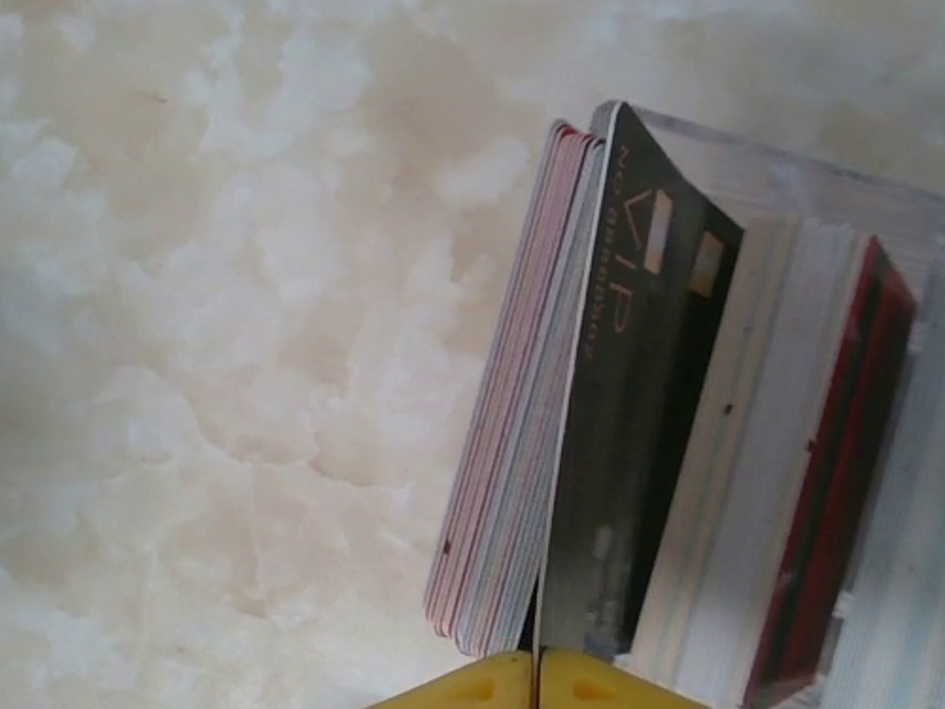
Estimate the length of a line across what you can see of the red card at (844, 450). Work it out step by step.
Real span ≈ 7.6 cm
Edges: (775, 702), (895, 270)
Apparent span = sqrt((895 - 775)^2 + (702 - 270)^2) = 448 px
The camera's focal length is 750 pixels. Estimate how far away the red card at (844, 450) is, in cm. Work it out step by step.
Depth = focal length * real span / apparent span = 750 * 7.6 / 448 = 12.7 cm
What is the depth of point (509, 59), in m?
0.200
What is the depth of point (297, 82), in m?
0.209
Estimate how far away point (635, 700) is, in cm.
7.6
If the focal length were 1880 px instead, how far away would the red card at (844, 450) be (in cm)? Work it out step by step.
Depth = focal length * real span / apparent span = 1880 * 7.6 / 448 = 31.9 cm
